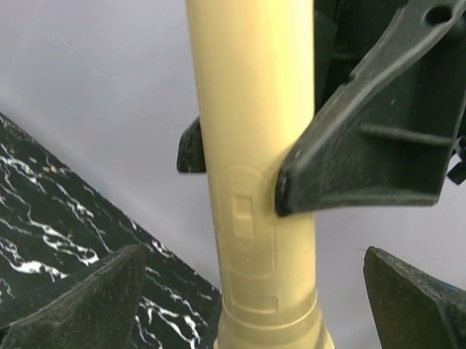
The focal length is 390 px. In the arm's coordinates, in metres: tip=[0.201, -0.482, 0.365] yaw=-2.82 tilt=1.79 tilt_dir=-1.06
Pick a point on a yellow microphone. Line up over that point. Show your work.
Yellow microphone: at (249, 16)
Where the gripper would land: (254, 257)
Offset right in the picture ≈ -0.056 m
Offset up in the picture ≈ -0.015 m (measured in the arm's xy plane; from this camera angle, the point appears above the landing spot)
Picture right, in the arm's axes = (cos(yaw), sin(yaw)) = (cos(-2.82), sin(-2.82)) = (-0.949, -0.316)
Picture up, in the arm's axes = (-sin(yaw), cos(yaw)) = (0.316, -0.949)
Move = offset right × picture right + offset up × picture up = -0.056 × (-0.949, -0.316) + (-0.015) × (0.316, -0.949) = (0.048, 0.032) m
Goal = tip + move = (0.201, -0.482) + (0.048, 0.032) = (0.249, -0.450) m
Distance to move = √(0.048² + 0.032²) = 0.058 m
Lined up already (within 0.02 m)? 0.058 ≥ 0.02, so no
